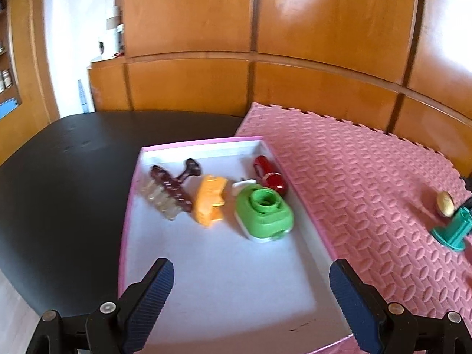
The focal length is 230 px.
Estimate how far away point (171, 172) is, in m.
0.31
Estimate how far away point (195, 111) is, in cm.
59.8
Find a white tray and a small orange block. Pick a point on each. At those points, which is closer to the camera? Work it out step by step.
White tray: at (245, 305), depth ~ 18.6 cm
Small orange block: at (208, 200), depth ~ 23.9 cm
Comparison: 18.6 < 23.9
Closer to the camera: white tray
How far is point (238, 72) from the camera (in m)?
0.51
